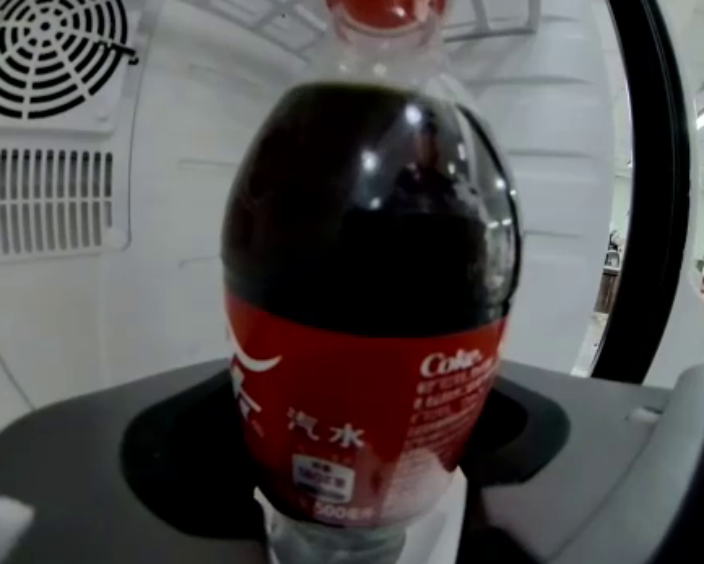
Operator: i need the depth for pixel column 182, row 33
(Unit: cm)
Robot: 7.6 cm
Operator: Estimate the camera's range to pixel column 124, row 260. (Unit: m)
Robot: 0.101 m
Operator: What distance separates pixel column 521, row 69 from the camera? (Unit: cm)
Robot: 8.2 cm
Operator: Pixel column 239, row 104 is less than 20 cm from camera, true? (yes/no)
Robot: yes
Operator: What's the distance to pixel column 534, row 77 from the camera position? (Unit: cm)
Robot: 8.0 cm
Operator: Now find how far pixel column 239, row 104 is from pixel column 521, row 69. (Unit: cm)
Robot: 16.9 cm
